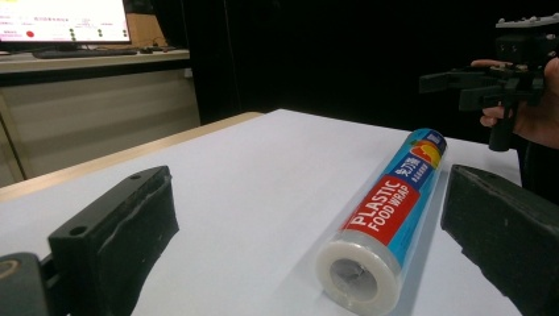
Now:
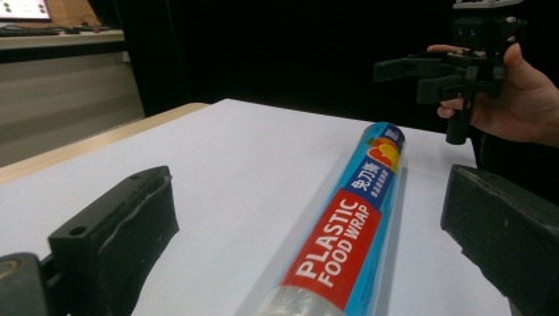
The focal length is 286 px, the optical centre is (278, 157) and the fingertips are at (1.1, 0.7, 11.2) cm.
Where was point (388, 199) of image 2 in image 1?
[426, 185]
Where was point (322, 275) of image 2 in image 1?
[369, 224]
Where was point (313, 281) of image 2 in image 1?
[363, 226]
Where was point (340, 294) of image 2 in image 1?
[384, 236]
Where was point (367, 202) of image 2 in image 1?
[407, 183]
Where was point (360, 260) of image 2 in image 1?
[400, 219]
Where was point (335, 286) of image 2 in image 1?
[380, 231]
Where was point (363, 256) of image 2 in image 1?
[403, 217]
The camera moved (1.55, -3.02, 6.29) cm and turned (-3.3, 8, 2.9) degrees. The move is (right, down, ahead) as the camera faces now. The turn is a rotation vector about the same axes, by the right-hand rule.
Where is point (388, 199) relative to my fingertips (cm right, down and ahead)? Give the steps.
In image 1: (426, 185)
Lens distortion: small
Corrected for the turn = (426, 185) rotated by (3.3, -8, -2.9) degrees = (379, 161)
Shift in y = 161 - 199 = -38 px
Pixels from centre = 161 - 157 = 4 px
Depth = (focal length * move down - pixels from centre * move ahead) / shift = (286 * (-3.02) - 4 * 6.29) / (-38) = (-863.72 - 25.16) / (-38) = -888.88 / (-38) = 23.4 cm
Right of the camera = (x - centre x) * depth / focal length = (388 - 278) * 23.4 / 286 = 9.0 cm
Down from the camera = (y - centre y) * depth / focal length = (199 - 157) * 23.4 / 286 = 3.4 cm
Offset = (right, down, depth) - fingertips = (9.0, 3.4, 23.4) - (1.1, 0.7, 11.2) = (7.9, 2.7, 12.2) cm
If I closed now, would that point be between the fingertips? no
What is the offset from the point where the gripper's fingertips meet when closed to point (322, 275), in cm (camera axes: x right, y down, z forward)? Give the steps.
In image 1: (369, 224)
Lens distortion: small
Corrected for the turn = (369, 224) rotated by (3.3, -8, -2.9) degrees = (329, 201)
Shift in y = 201 - 275 = -74 px
Pixels from centre = 201 - 157 = 44 px
Depth = (focal length * move down - pixels from centre * move ahead) / shift = (286 * (-3.02) - 44 * 6.29) / (-74) = (-863.72 - 276.76) / (-74) = -1140.48 / (-74) = 15.4 cm
Right of the camera = (x - centre x) * depth / focal length = (322 - 278) * 15.4 / 286 = 2.4 cm
Down from the camera = (y - centre y) * depth / focal length = (275 - 157) * 15.4 / 286 = 6.4 cm
Offset = (right, down, depth) - fingertips = (2.4, 6.4, 15.4) - (1.1, 0.7, 11.2) = (1.3, 5.7, 4.2) cm
If I closed now, would that point be between the fingertips? no
